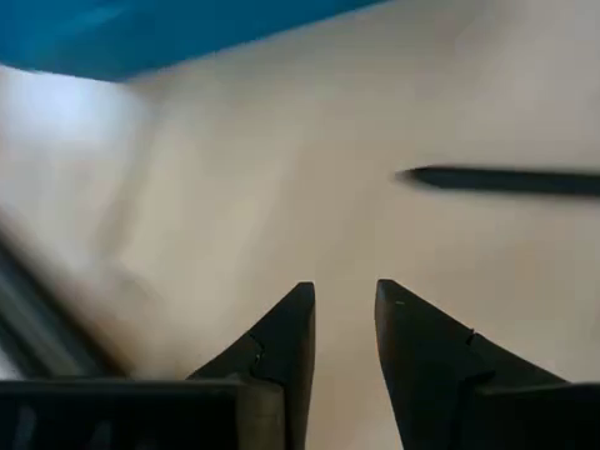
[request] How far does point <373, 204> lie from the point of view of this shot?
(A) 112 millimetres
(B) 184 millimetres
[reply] B
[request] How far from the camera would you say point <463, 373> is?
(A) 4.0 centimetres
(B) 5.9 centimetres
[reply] B
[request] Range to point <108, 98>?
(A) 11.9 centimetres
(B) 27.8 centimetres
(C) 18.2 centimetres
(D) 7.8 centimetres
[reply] B
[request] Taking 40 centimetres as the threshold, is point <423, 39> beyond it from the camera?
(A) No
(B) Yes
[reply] A
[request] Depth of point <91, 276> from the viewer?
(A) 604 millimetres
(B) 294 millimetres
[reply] B
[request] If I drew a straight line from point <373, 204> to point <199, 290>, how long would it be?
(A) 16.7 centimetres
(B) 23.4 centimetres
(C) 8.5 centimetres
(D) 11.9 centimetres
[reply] D
